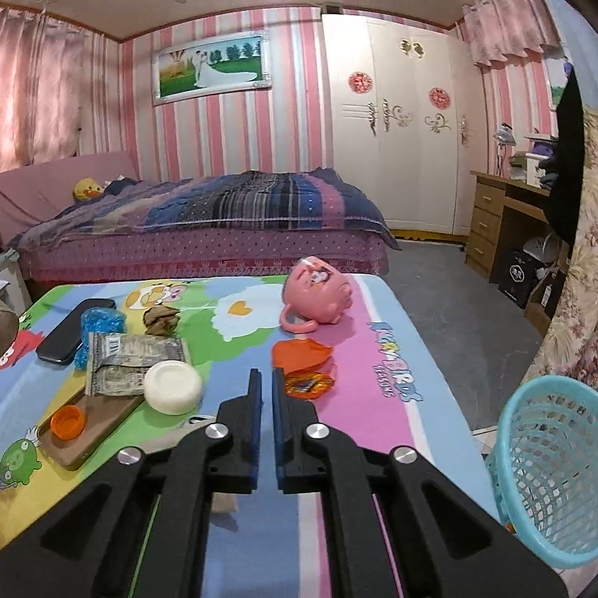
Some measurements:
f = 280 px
[request] When handing tools across in bottom-to-top image order, which of the tipped pink mug or the white round lid passes over last?
[reply] The tipped pink mug
[request] If you wanted to hide one of these under the other, which would go on top, the brown paper wad or the tipped pink mug?
[reply] The tipped pink mug
[request] With image x growing to the right, if the target is the tipped pink mug and the gripper is at the crumpled silver wrapper at pixel column 132, row 365, is the error (target x minus gripper x) negative or positive?
[reply] Positive
[request] Which is horizontally closer to the image's left edge, the dark phone or the orange wrapper at pixel column 303, row 364?
[reply] The dark phone
[request] Moving the dark phone the greatest distance sideways to touch a side border, which border, right or left, would it touch?
[reply] Right
[request] Suppose a robot drags the blue crumpled wrapper at pixel column 100, row 322 a little to the right. Relative to the image, is that toward the centre or away from the centre?
[reply] Toward the centre
